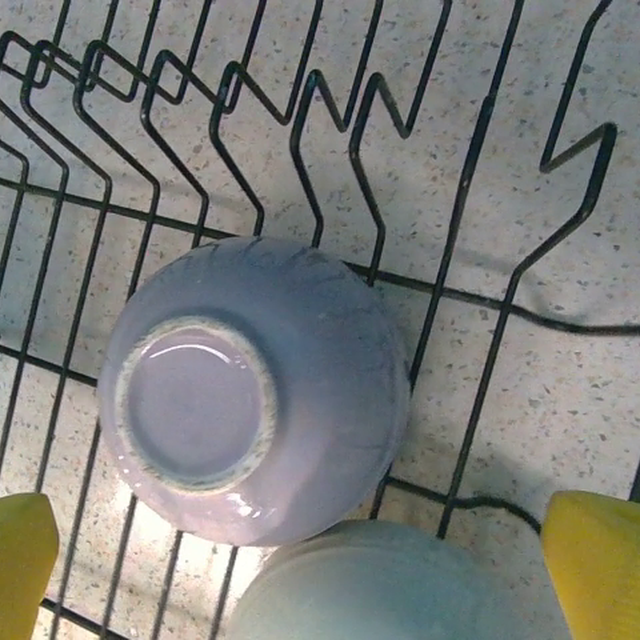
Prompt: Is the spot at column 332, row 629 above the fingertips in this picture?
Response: no

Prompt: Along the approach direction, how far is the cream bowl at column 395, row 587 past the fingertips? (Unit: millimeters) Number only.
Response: 34

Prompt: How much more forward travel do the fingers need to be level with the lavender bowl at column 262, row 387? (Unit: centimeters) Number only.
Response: 5.1

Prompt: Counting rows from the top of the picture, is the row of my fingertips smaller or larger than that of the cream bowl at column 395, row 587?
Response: smaller

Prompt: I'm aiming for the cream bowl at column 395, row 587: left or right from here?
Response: right

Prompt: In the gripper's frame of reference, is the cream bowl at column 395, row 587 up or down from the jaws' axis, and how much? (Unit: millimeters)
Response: down: 64

